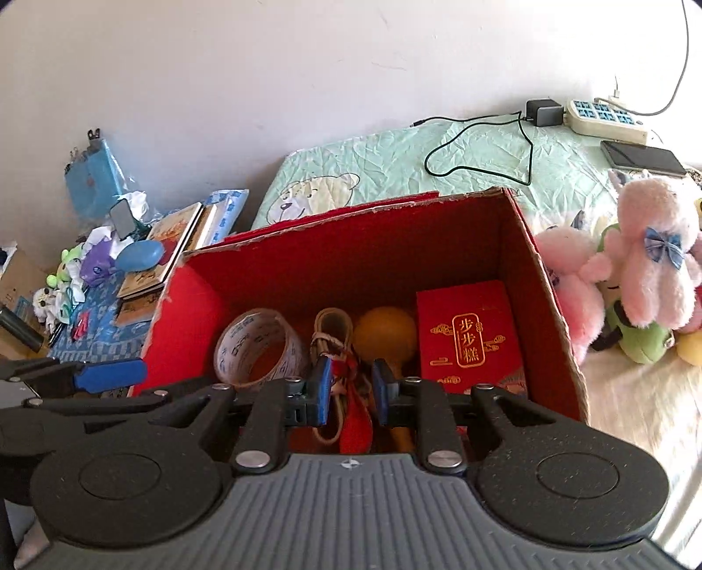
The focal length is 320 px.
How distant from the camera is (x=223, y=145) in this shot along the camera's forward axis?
2.124 ft

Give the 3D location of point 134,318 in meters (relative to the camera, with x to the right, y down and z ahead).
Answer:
(-0.386, 0.062, 0.483)

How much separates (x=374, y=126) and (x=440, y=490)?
653 mm

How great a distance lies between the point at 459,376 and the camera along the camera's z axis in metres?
0.232

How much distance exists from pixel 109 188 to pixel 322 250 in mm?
723

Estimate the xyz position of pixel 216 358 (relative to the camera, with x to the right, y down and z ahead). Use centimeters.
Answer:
(-12.9, 7.2, 28.6)

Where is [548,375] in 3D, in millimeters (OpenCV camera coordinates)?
(119, 56, 167)

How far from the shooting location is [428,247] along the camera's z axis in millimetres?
265

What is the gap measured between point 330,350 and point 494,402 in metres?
0.212

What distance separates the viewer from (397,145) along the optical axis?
0.552 meters

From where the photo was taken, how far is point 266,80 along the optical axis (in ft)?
1.741

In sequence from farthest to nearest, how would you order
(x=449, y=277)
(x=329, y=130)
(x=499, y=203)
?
(x=329, y=130) > (x=449, y=277) > (x=499, y=203)

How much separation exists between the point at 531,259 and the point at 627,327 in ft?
0.448

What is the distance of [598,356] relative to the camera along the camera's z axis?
237mm

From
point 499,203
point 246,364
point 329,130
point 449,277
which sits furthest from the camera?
point 329,130

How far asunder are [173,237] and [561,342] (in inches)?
24.12

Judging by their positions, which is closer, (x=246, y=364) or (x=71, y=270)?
(x=246, y=364)

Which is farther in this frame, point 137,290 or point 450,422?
point 137,290

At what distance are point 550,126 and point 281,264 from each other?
54.3cm

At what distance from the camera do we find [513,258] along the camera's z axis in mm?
224

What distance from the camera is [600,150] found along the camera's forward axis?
40.1 centimetres

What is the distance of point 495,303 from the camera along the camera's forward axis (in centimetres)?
25.9
